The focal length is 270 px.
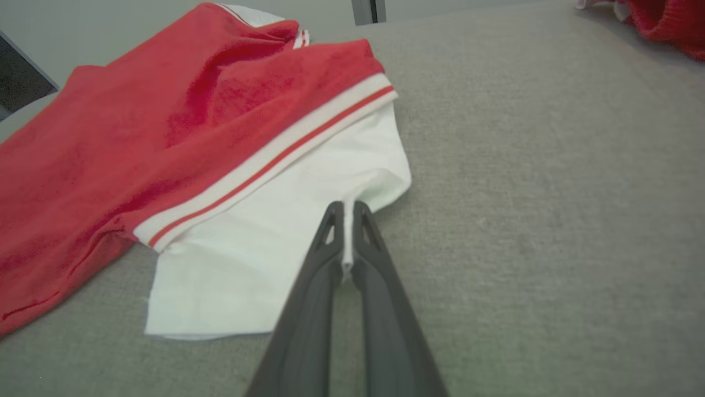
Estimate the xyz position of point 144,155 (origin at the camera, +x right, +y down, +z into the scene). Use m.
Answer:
(-0.140, -0.026, 0.179)

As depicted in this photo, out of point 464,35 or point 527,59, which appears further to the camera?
point 464,35

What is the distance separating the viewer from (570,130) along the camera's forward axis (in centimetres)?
13.4

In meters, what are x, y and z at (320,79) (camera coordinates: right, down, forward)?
(-0.017, -0.063, 0.146)

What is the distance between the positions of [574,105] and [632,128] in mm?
29

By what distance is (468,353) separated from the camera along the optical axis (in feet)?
0.29

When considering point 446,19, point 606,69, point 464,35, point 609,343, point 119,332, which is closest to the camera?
point 609,343

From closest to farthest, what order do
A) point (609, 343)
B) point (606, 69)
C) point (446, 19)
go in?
1. point (609, 343)
2. point (606, 69)
3. point (446, 19)

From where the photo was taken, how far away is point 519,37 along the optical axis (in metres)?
0.20

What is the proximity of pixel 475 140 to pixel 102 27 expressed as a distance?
36.59 inches

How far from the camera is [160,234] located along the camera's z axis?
0.13m

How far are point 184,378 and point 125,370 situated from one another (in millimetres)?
31

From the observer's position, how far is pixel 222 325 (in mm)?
108

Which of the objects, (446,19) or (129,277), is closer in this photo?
(129,277)

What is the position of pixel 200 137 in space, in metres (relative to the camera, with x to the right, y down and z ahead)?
(-0.085, -0.032, 0.151)

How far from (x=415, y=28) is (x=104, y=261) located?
0.958 feet

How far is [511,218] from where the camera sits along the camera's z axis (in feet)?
0.37

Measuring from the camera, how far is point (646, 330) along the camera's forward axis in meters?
0.08

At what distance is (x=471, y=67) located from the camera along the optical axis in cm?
18.5

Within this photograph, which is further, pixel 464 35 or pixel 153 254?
pixel 464 35

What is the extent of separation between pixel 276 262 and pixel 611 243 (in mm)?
133

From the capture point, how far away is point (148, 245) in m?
0.13

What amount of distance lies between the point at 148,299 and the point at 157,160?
0.08 meters
